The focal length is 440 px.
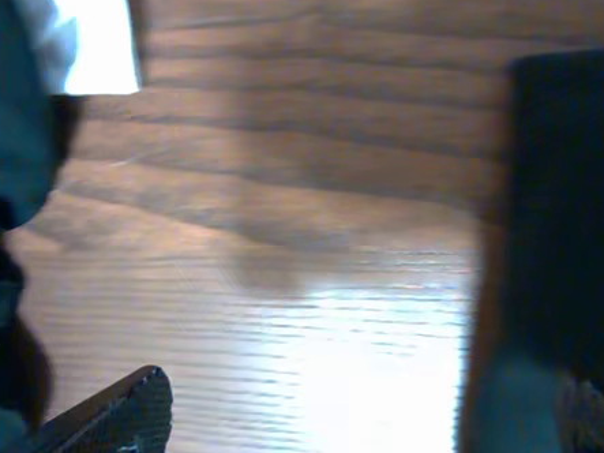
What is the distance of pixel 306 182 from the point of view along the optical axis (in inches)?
5.49

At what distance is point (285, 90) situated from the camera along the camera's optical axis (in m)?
0.137

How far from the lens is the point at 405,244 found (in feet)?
0.442

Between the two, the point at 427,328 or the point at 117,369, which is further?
the point at 117,369

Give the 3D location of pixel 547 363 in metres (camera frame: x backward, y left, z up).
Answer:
(-0.129, -0.076, -0.043)

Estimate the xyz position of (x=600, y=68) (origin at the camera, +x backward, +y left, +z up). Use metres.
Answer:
(-0.114, -0.083, 0.044)

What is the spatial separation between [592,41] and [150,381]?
0.140 meters

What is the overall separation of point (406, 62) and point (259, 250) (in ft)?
0.242

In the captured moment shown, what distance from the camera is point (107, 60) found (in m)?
0.137

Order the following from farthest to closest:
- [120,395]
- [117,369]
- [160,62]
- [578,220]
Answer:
[117,369] → [160,62] → [578,220] → [120,395]

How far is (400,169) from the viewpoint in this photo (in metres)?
0.132

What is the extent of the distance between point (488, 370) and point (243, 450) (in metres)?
0.090

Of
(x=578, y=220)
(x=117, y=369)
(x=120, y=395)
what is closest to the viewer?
(x=120, y=395)

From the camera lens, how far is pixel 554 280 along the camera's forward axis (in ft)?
0.410

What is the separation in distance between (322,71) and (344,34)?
0.040 feet

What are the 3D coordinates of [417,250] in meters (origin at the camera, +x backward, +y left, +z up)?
(-0.134, -0.036, -0.007)

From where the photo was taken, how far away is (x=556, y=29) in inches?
4.58

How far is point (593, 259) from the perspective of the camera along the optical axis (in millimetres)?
121

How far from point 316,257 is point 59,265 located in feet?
0.302

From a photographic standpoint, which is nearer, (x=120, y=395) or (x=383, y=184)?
(x=120, y=395)

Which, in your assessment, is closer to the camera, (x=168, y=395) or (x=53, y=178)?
(x=168, y=395)

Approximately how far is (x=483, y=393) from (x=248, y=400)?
0.079m

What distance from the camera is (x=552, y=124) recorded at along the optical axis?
0.119m
